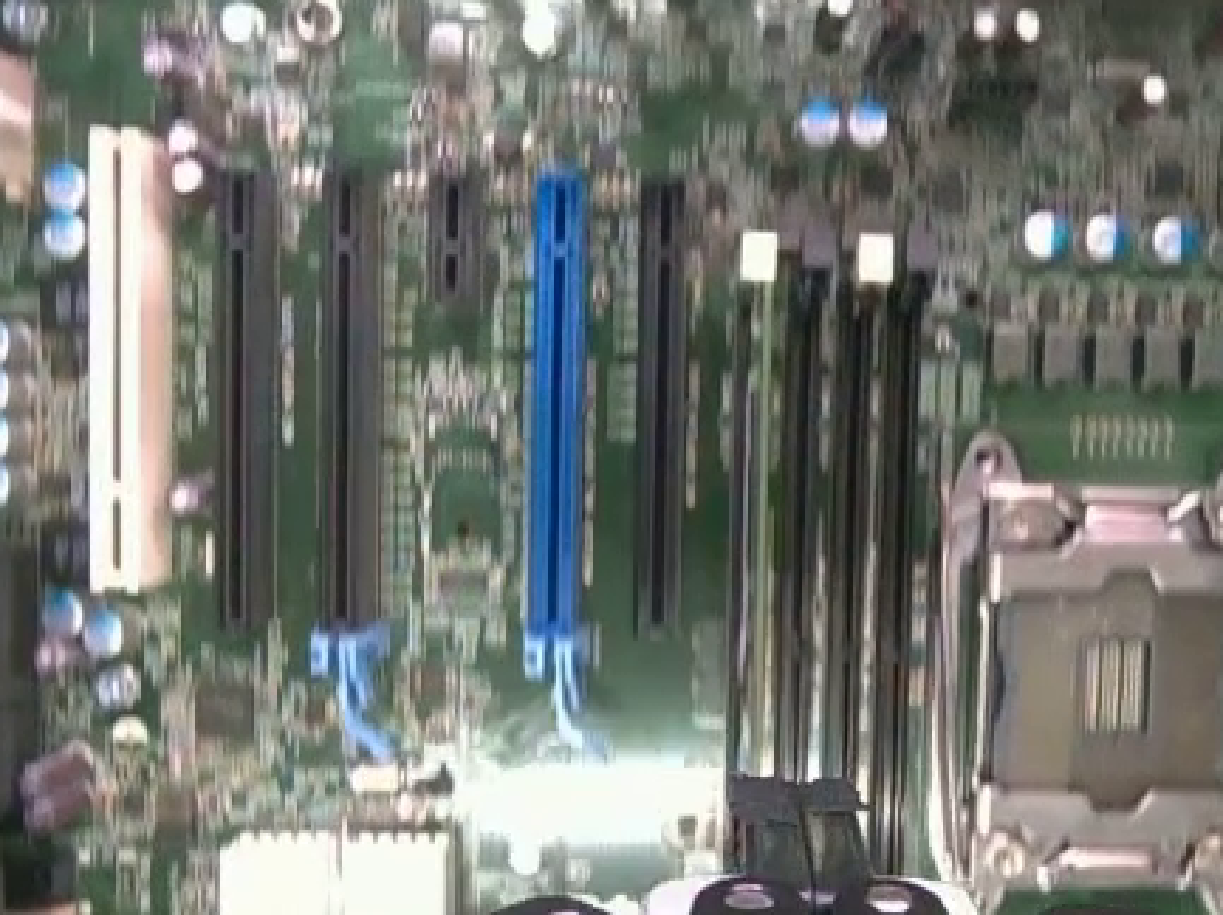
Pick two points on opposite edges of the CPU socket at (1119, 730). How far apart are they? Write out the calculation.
Physical span ≈ 8.4 cm
Endpoints: (1114, 887), (1127, 486)
Span in the image = sqrt((1127 - 1114)^2 + (887 - 486)^2) = 401 px
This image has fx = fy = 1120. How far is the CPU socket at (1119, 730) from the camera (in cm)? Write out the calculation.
Distance from the camera = focal length * physical span / span in the image = 1120 * 8.4 / 401 = 23.5 cm
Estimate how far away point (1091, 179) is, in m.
0.228
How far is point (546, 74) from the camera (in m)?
0.222
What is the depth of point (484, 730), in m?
0.227
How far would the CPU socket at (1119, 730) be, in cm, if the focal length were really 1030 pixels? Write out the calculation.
Distance from the camera = focal length * physical span / span in the image = 1030 * 8.4 / 401 = 21.6 cm
